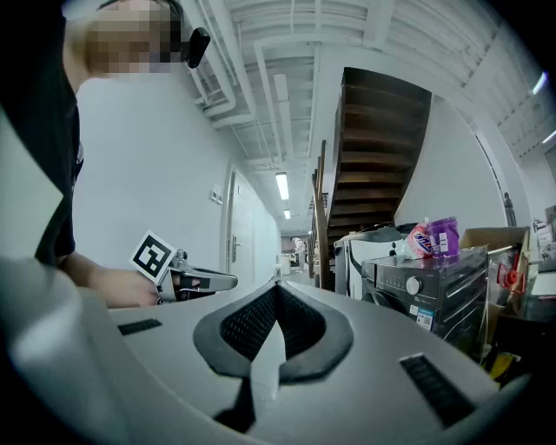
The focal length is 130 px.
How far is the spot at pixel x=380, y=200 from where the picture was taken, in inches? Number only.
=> 72.8
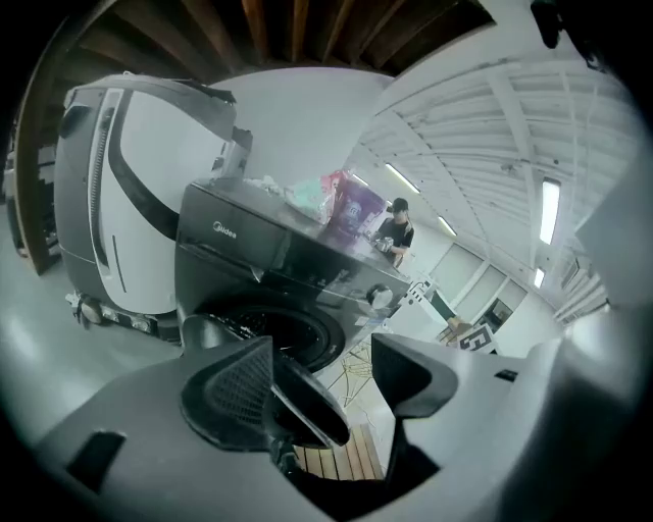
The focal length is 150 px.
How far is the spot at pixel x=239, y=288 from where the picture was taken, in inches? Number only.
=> 11.7
